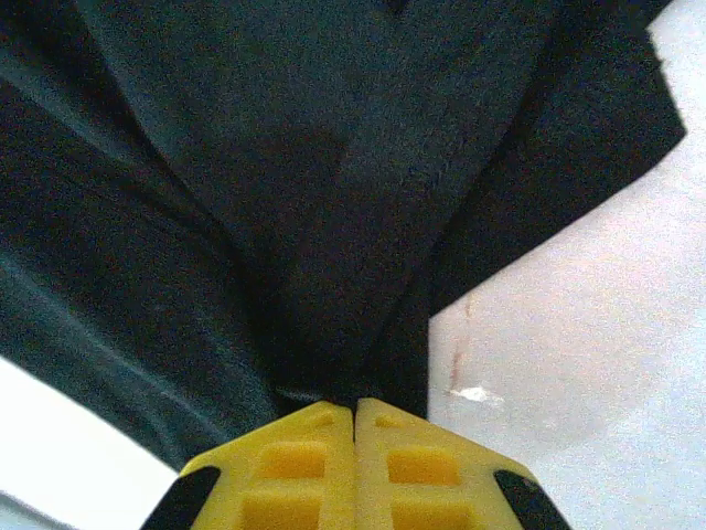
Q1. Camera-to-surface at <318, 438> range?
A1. 7.2cm

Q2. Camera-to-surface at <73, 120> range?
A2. 11.4cm

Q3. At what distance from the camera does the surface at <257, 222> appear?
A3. 11.5cm

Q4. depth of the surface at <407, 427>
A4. 7.6cm

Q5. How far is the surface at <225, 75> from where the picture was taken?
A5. 10.6cm

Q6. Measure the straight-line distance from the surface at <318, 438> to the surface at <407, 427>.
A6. 1.6cm

